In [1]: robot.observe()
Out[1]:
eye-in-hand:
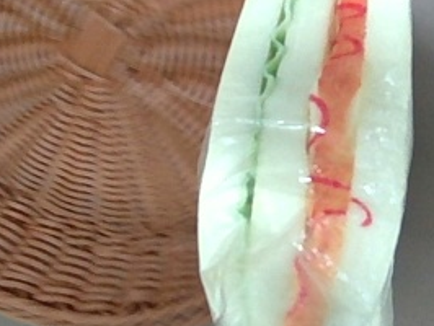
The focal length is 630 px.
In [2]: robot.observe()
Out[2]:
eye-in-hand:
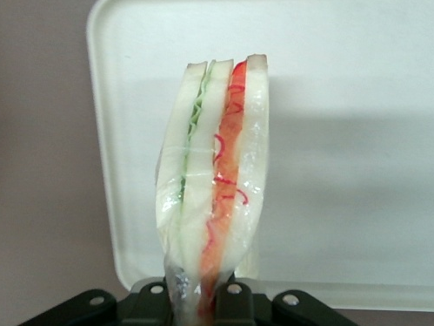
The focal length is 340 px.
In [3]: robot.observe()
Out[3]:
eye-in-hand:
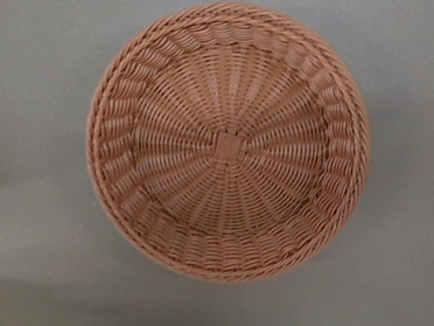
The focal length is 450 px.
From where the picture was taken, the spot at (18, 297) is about 60 cm away.
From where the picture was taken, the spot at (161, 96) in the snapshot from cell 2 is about 27 cm away.
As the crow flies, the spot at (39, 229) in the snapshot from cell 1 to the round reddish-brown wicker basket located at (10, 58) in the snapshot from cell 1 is 10 cm.
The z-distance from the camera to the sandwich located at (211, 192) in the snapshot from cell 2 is 14 cm.
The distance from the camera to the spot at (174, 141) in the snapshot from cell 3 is 51 cm.
